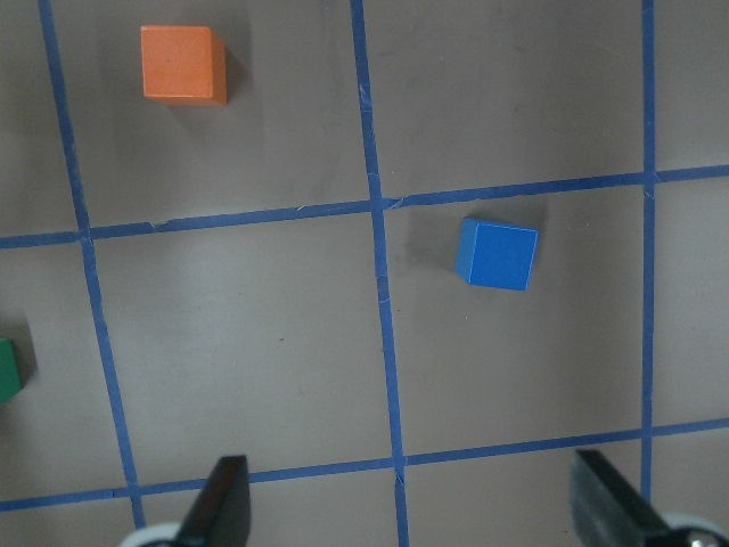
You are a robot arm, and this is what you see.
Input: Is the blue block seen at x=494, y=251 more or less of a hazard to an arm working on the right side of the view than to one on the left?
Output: more
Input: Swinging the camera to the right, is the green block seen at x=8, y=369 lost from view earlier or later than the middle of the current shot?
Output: earlier
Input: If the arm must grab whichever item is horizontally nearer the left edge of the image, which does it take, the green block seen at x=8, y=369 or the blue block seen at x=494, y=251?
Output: the green block
